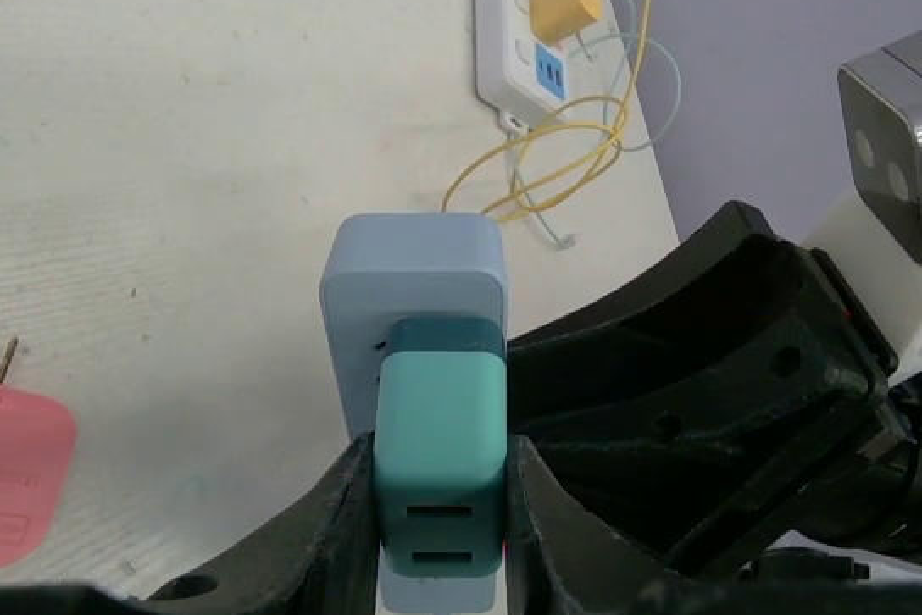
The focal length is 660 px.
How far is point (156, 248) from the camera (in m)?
0.273
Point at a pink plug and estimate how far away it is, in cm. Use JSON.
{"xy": [2, 439], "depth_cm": 20.8}
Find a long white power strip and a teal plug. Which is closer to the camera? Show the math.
Long white power strip: at (521, 73), depth ≈ 44.9 cm
Teal plug: at (443, 431), depth ≈ 12.5 cm
Comparison: 12.5 < 44.9
Answer: teal plug
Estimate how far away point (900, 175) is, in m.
0.140
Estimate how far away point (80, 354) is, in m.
0.244
